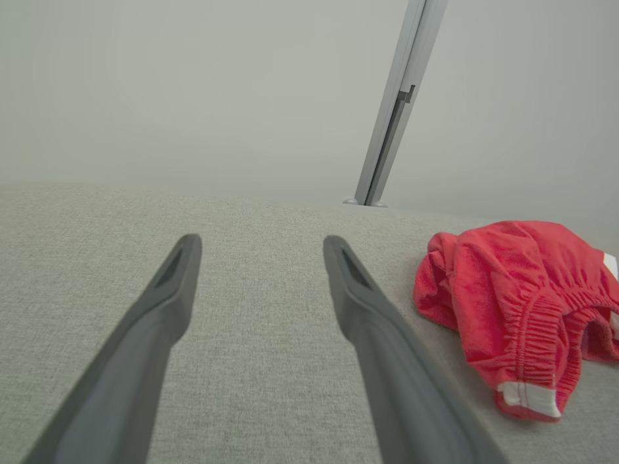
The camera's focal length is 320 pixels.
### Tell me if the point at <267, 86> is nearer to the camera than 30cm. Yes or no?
no

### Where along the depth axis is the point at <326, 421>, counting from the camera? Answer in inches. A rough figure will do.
That's 7in.

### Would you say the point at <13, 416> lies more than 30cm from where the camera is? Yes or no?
no

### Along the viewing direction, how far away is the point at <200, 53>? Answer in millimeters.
Its depth is about 566mm.

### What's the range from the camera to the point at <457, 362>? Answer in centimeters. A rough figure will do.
Looks like 24cm.

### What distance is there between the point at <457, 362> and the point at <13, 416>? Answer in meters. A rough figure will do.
0.28m or so.

